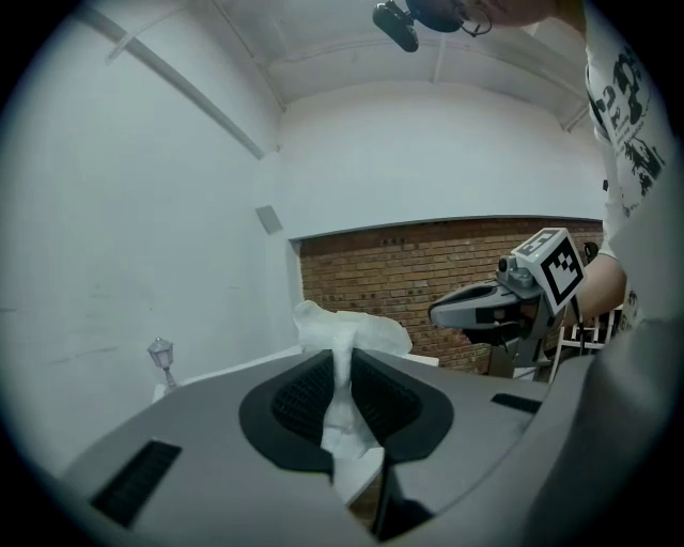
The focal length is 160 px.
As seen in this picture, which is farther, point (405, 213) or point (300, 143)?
point (300, 143)

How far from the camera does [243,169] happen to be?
1041mm

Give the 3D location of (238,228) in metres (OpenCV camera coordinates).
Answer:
(-0.741, -0.319, 1.025)

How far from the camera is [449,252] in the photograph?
127.7 cm

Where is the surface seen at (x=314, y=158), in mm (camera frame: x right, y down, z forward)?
(-265, -1100, 1362)

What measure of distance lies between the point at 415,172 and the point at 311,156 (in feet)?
3.222

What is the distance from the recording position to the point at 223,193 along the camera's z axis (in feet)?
2.882

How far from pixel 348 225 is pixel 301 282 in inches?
27.71

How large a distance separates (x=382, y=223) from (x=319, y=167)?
2.650ft

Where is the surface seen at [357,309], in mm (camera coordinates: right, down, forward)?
(137, 333, 1435)

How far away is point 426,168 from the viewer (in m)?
1.182

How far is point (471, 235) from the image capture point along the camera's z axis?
1.232 metres

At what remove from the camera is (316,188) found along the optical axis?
1.350 metres

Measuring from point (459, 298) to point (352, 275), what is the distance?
4.110 ft

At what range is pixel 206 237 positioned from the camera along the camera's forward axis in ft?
2.509

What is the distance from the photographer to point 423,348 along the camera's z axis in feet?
4.288

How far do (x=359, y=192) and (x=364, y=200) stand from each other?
84 mm

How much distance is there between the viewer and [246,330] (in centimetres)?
100.3

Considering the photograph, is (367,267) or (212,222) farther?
(367,267)

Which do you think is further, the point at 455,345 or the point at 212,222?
the point at 455,345

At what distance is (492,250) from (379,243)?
1086mm
